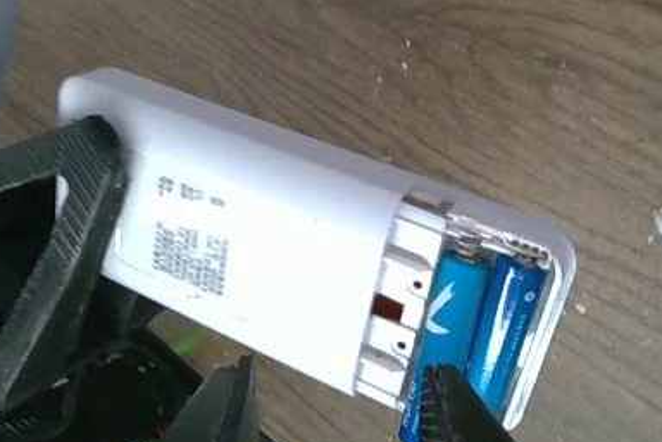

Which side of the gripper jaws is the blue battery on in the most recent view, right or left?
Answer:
right
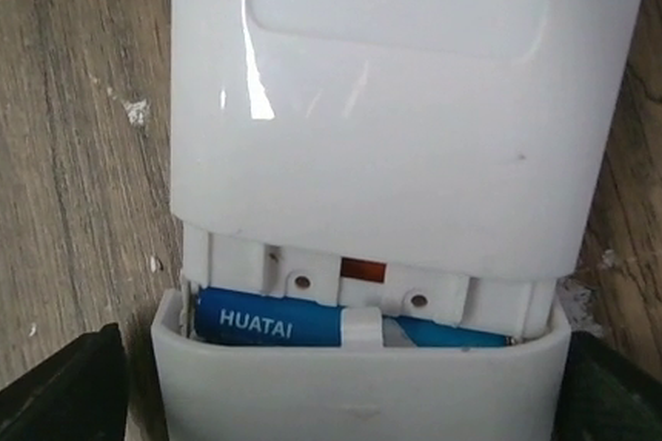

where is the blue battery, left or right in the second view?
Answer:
left
